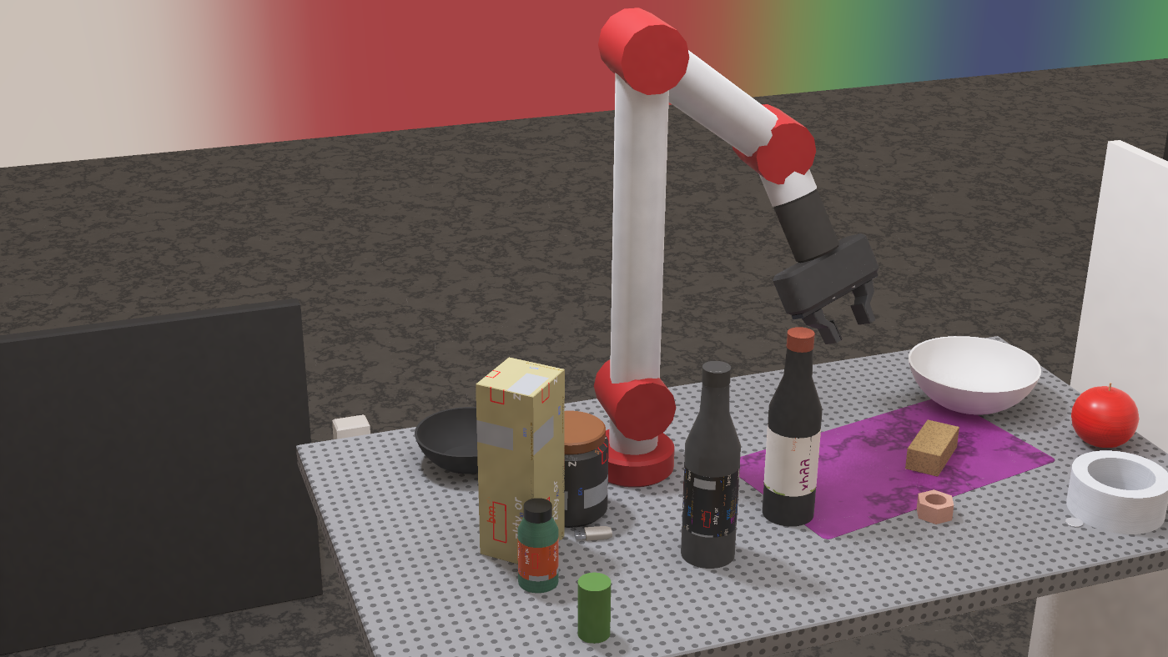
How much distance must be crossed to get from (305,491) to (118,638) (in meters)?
0.47

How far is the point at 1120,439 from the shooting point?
187.8 cm

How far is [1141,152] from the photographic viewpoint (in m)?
2.12

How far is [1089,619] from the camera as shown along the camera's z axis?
7.726 feet

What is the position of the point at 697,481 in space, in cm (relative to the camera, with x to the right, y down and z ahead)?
(12.1, 16.4, 161.5)

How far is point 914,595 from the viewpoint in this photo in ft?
5.28

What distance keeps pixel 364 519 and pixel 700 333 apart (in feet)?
9.03

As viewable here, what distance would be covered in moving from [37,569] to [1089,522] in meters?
2.06

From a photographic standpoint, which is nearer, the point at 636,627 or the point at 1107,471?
the point at 636,627

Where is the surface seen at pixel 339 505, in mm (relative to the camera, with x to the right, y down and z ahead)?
(-286, 208, 1770)

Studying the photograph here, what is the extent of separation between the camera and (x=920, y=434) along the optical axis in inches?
73.80

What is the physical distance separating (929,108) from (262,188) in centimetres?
291.9

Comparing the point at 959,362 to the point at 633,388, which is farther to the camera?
the point at 959,362

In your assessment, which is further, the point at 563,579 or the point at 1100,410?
the point at 1100,410

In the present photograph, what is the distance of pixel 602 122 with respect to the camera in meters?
6.38

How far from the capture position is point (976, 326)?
14.713 feet

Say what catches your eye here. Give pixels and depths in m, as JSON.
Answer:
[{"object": "nut", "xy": [934, 507], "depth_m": 1.735}]

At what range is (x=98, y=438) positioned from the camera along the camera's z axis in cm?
288.5
